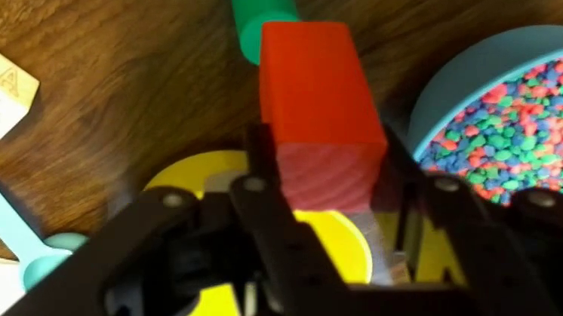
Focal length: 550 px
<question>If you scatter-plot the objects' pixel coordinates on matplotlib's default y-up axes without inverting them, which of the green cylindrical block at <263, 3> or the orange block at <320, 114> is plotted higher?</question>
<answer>the orange block</answer>
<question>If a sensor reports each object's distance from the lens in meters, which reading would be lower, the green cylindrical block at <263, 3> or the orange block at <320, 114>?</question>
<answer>the orange block</answer>
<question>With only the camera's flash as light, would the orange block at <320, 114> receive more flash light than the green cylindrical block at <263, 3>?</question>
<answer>yes</answer>
